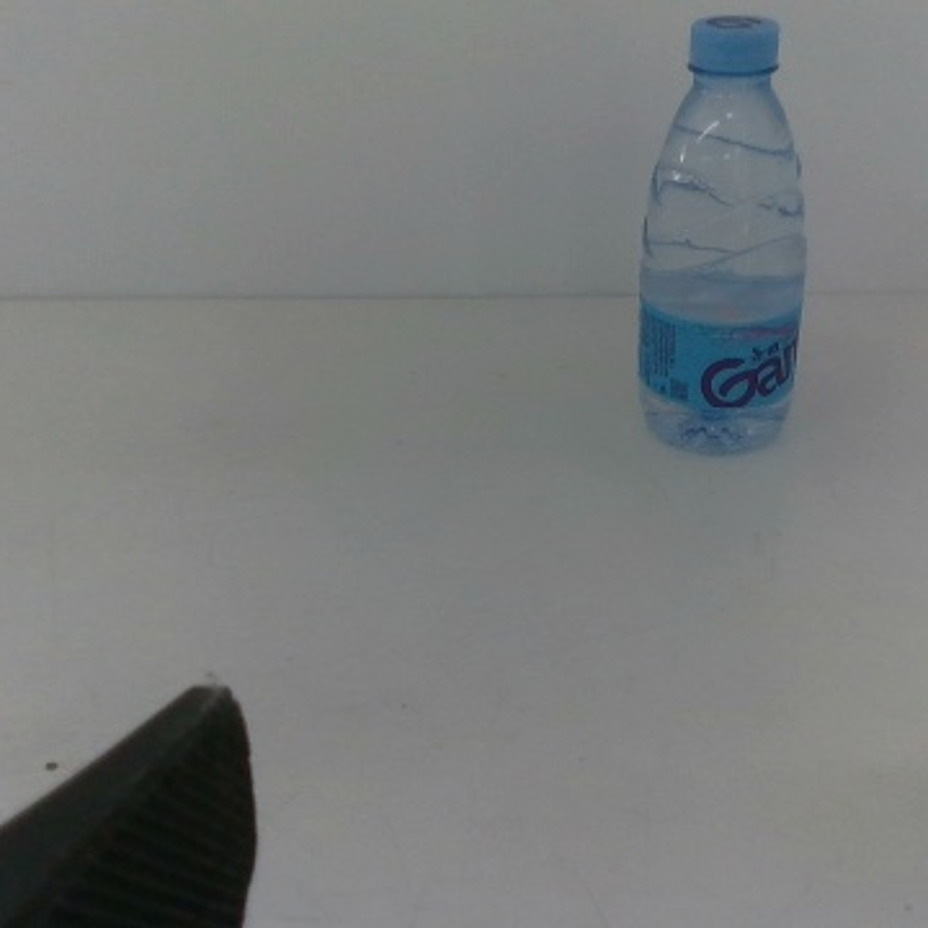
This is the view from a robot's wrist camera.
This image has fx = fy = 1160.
**Question:** Tell me the distance from the camera to the bottle.
**Answer:** Somewhere near 17.3 inches.

**Question:** distance left right from fingers to the bottle?
**Answer:** Looks like 2.3 inches right.

